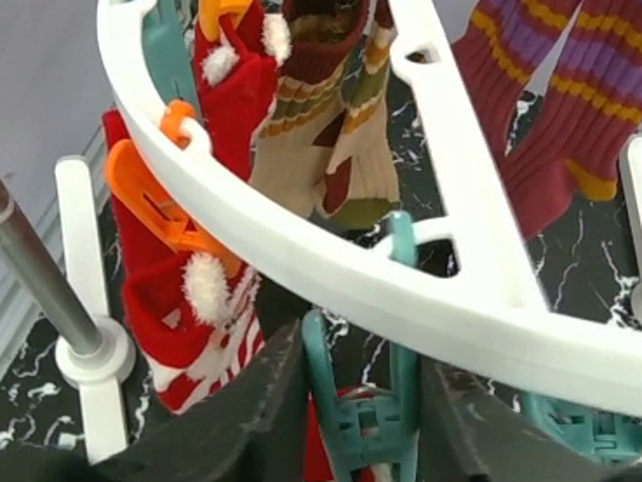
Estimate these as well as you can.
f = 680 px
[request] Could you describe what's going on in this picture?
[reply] Colorful socks hang from a white plastic drying rack fitted with orange and teal clips. Dark gripper fingers reach in from the bottom around one of the teal clips. Below the rack is a black surface with white veins, and a metal pole stands at the left.
[request] Estimate how far from the lens the teal clip at pixel (369, 415) is. Use mm. Use a full sentence.
[reply] The teal clip at pixel (369, 415) has a depth from the camera of 139 millimeters.
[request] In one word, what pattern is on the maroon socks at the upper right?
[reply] Stripes
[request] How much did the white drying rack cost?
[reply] I can't tell the rack's price from a photo.
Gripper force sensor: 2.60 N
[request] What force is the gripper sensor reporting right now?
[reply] The gripper force sensor reads 2.60 N.
[request] What's the spatial distance between the teal clip at pixel (369, 415) and point (341, 301)? Use mm. Use a full sentence.
[reply] Point (341, 301) lies at a distance from the teal clip at pixel (369, 415) of about 31 millimeters.
